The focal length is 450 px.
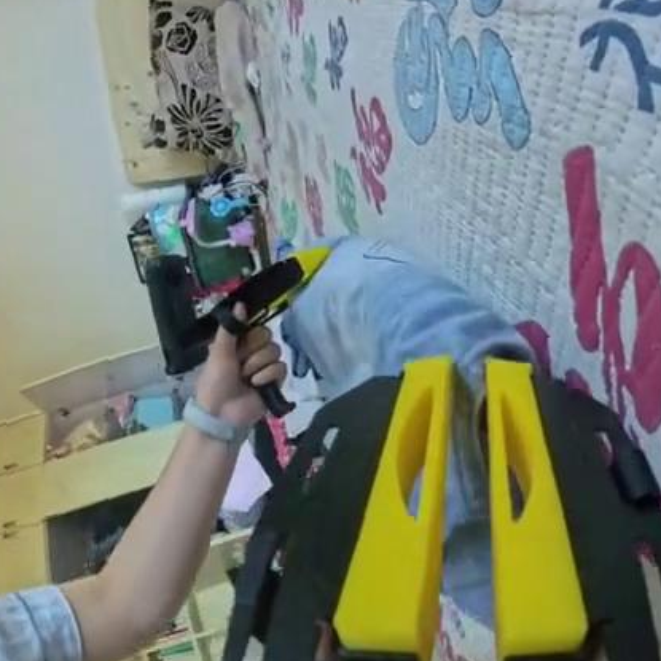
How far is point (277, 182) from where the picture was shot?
3.853ft

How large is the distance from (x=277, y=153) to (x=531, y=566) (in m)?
1.123

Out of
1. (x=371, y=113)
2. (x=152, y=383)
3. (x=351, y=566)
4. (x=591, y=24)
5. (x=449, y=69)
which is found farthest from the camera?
(x=152, y=383)

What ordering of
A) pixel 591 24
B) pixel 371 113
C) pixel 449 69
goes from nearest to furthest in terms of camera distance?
pixel 591 24 < pixel 449 69 < pixel 371 113

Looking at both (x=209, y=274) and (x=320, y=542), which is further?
(x=209, y=274)

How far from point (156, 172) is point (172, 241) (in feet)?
0.997

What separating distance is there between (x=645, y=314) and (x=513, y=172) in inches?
3.80

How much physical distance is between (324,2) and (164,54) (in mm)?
1360

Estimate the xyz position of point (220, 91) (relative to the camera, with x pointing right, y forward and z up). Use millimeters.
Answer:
(-432, 1521, 840)

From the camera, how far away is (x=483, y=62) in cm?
18.8

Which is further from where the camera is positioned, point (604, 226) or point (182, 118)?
point (182, 118)

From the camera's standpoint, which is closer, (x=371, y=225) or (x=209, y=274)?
(x=371, y=225)

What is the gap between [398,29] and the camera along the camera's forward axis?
0.270 m

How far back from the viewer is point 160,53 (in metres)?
1.465

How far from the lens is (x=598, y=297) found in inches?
6.04

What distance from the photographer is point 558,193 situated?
0.543 feet

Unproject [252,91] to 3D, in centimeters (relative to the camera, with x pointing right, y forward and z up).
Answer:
(-26.4, 126.6, 69.8)

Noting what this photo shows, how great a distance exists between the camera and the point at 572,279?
0.168 meters

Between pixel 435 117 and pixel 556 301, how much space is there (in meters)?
0.136

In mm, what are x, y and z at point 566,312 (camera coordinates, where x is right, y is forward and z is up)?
(102, 179, 9)

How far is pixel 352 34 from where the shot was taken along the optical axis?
0.358 metres

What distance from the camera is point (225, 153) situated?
1.717 m

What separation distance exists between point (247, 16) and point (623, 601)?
5.027ft
